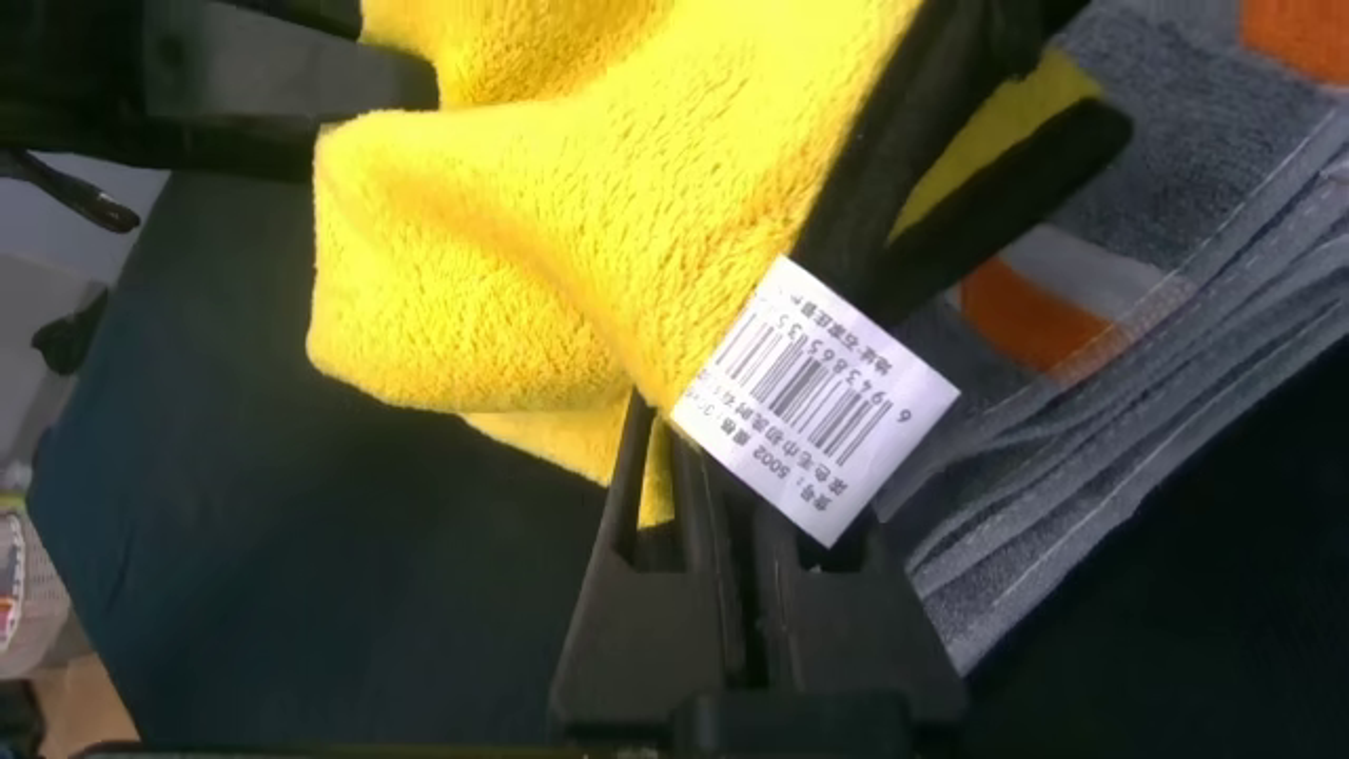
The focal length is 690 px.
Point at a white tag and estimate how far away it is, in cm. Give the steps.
Pixel: (812, 403)
Opposite edges: (728, 338), (893, 469)
Size in pixels = √((893 - 728)² + (469 - 338)²) = 211 px
Actual size ≈ 2.4 cm
Distance = focal length · actual size / size in pixels = 690 · 2.4 / 211 = 7.8 cm
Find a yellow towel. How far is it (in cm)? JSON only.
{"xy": [559, 220], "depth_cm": 10.6}
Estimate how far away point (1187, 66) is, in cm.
14.6
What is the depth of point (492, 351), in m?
0.127
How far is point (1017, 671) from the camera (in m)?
0.165
